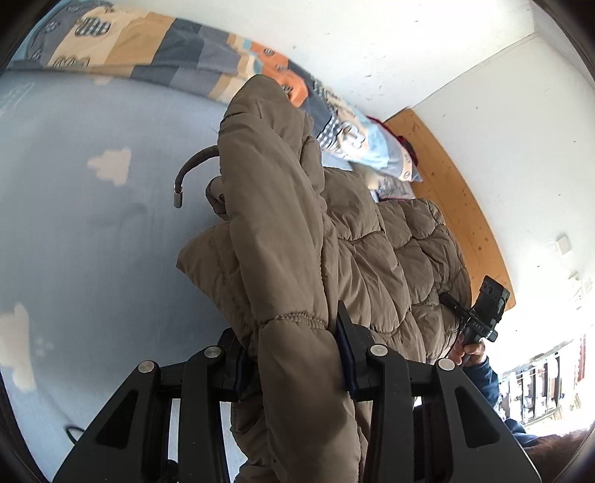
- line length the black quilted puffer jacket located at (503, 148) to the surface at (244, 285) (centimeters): no black quilted puffer jacket visible
- range to the surface at (229, 168) (centimeters): 9
- depth reading for the surface at (122, 206) (centimeters): 22
- the brown puffer jacket located at (372, 253) depth (centimeters): 22
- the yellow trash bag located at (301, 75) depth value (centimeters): can't see any yellow trash bag
